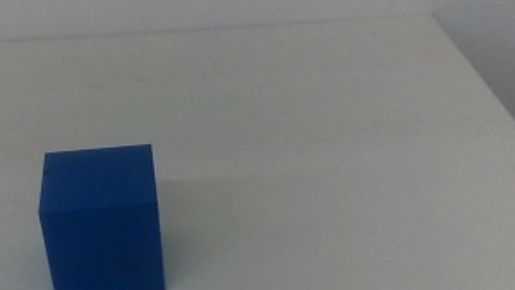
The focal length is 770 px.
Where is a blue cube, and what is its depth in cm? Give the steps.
Position in the image: (96, 206)
Edges: (41, 229), (159, 217)
Apparent size = √((159 − 41)² + (229 − 217)²) = 119 px
Real size ≈ 5.0 cm
Depth = focal length × real size / apparent size = 770 × 5.0 / 119 = 32.4 cm
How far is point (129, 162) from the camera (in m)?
0.352
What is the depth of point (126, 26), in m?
0.622
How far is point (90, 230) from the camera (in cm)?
33.2
